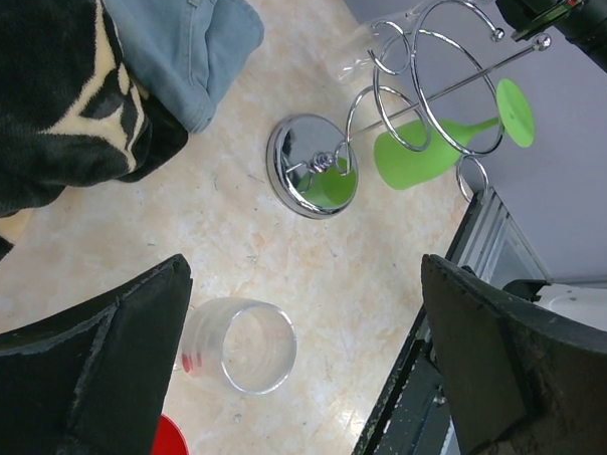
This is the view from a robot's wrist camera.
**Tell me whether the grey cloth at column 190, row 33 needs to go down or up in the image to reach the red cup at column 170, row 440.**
Down

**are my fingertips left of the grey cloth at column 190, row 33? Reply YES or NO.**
NO

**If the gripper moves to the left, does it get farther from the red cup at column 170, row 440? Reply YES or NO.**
NO

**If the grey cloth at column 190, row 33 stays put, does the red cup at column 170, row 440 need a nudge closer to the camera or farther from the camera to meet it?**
Farther

